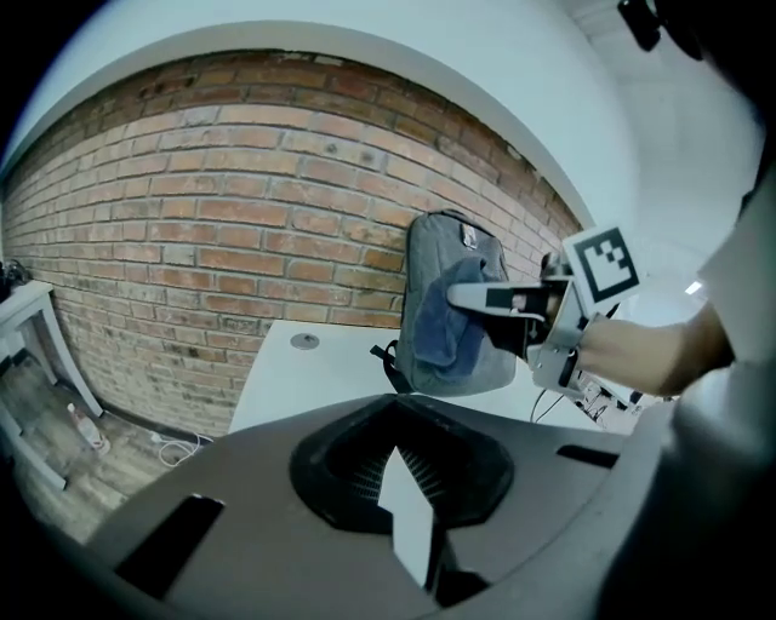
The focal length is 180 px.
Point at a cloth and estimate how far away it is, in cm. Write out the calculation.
Pixel: (458, 319)
Opposite edges: (418, 314), (480, 321)
Apparent size = sqrt((480 - 418)**2 + (321 - 314)**2) = 62 px
Real size ~ 7.5 cm
Depth = focal length * real size / apparent size = 180 * 7.5 / 62 = 21.8 cm
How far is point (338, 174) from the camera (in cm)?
35.4
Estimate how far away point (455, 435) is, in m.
0.062
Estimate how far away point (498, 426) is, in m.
0.063
